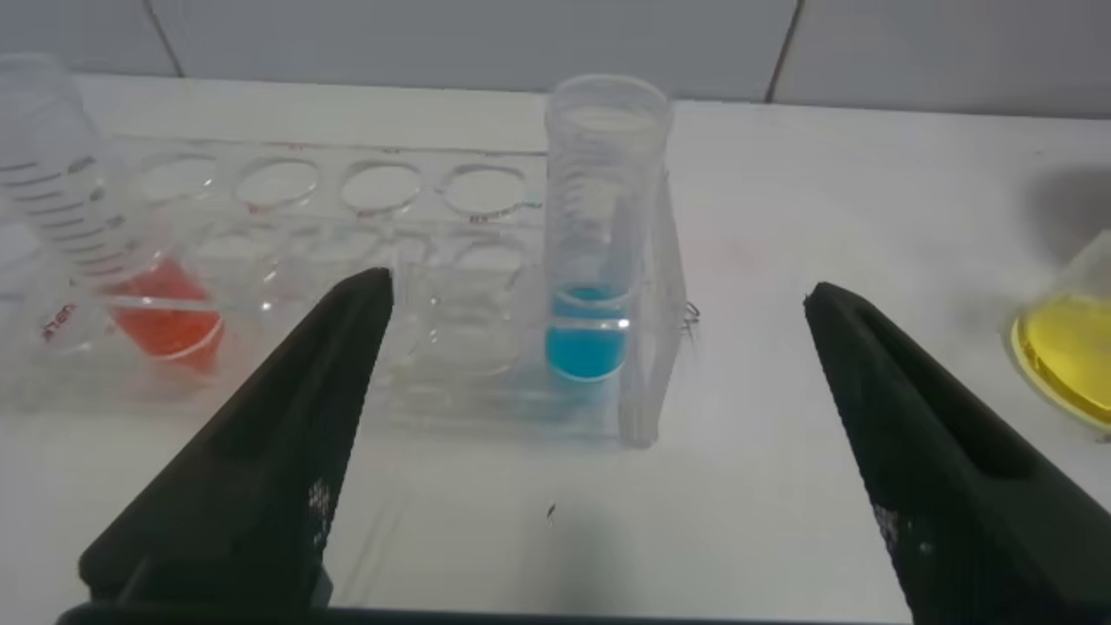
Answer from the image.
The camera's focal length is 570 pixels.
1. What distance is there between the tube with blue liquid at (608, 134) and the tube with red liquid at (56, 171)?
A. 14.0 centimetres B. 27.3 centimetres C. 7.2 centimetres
A
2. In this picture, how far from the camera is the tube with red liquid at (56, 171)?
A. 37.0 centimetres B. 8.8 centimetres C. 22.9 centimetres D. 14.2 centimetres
D
